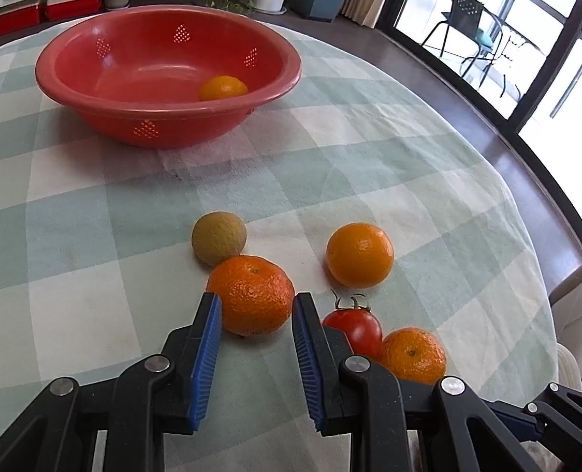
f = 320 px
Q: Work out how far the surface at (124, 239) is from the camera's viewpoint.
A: I'd say 15.6cm.
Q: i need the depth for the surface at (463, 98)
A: The camera is 188.9cm from the surface at (463, 98).
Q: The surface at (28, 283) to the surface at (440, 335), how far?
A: I'd say 24.0cm.
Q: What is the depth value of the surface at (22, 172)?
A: Depth: 15.4cm.
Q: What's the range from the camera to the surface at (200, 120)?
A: The surface at (200, 120) sits about 16.7cm away.
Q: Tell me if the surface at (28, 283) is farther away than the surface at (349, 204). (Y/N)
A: N.
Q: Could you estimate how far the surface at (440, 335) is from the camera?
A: 18.0cm from the camera.
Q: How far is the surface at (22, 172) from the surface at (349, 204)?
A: Somewhere around 22.8cm.
